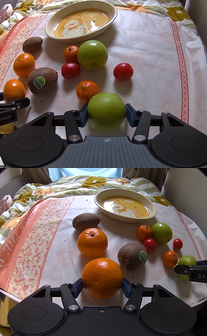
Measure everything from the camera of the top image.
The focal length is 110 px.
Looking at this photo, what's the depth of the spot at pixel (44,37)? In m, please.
0.276 meters
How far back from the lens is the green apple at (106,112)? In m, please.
0.111 meters
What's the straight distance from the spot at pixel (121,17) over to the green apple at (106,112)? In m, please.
0.280 meters
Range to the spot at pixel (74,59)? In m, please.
0.203 meters
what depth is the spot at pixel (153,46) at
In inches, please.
8.7 inches
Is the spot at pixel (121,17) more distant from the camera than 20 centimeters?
yes
